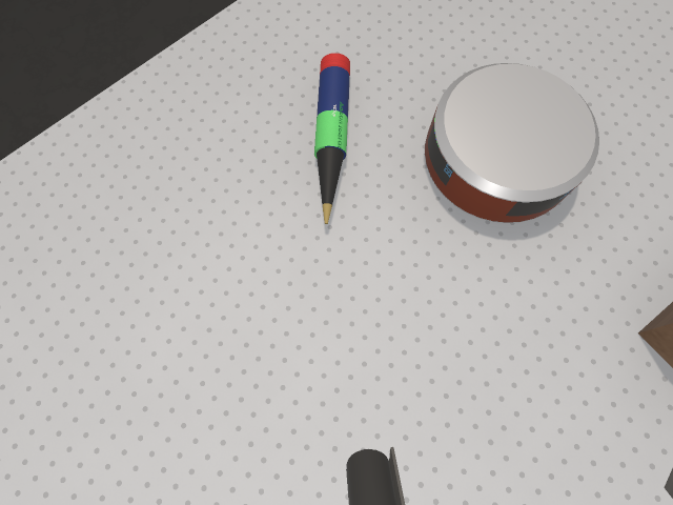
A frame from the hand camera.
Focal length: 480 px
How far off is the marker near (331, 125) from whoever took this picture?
27.0 cm

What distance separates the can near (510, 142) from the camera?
25.0 cm

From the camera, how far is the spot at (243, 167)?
28.0 cm

